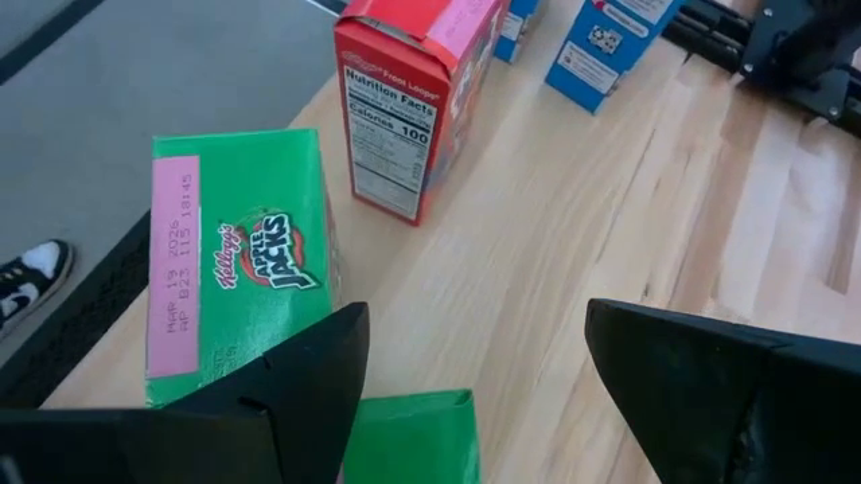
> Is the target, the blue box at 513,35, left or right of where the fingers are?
Right.
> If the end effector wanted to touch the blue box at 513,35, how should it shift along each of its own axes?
Right: 3.8 centimeters, up: 8.7 centimeters and forward: 20.4 centimeters.
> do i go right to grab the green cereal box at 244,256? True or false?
False.
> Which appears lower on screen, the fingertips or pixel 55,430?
Pixel 55,430.
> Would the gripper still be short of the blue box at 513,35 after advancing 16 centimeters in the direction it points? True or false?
True.
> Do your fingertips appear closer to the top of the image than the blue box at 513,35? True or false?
False.
